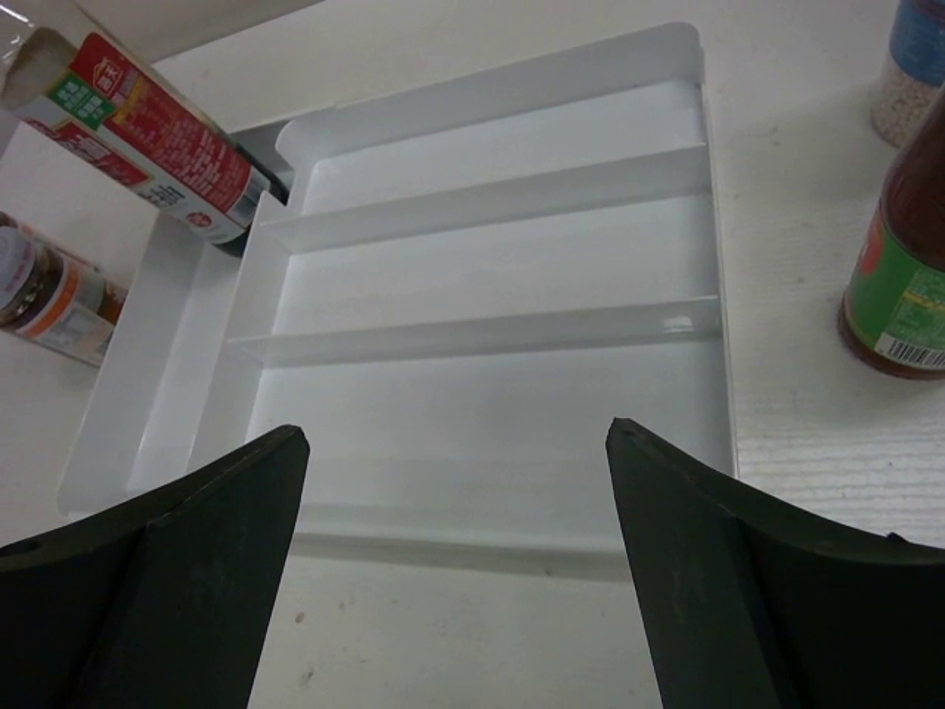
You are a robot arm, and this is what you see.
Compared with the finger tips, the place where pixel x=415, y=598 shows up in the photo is lower.
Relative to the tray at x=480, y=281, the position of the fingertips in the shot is lower.
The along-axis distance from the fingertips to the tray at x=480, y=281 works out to 0.158 m.
